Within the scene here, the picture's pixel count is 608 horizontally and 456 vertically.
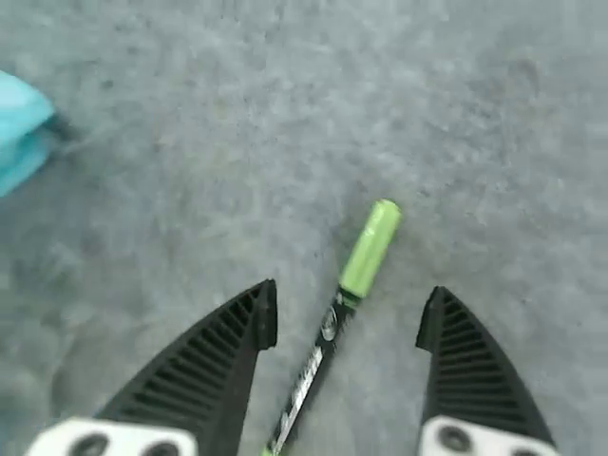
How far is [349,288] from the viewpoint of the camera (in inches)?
7.00

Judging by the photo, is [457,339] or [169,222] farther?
[169,222]

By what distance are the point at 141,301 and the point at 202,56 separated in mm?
105

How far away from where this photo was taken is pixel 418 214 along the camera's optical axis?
0.633ft

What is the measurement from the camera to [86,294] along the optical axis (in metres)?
0.171

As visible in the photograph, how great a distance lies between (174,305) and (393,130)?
121 mm

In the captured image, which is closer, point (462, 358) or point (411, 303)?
point (462, 358)

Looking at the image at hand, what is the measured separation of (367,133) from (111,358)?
14.2cm

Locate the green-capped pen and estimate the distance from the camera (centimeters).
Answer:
(370, 245), 17.9 centimeters

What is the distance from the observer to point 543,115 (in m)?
0.204

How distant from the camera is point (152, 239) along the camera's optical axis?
6.92 inches

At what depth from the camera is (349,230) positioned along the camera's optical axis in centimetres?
18.8

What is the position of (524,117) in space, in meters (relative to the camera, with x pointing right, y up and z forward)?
(0.099, 0.052, 0.202)

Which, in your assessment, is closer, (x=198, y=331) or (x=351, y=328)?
(x=198, y=331)

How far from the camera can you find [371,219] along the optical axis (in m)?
0.181

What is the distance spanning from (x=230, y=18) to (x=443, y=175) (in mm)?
116

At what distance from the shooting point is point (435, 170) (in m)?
0.195

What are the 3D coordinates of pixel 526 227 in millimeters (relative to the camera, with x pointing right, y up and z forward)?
(99, 1, 201)
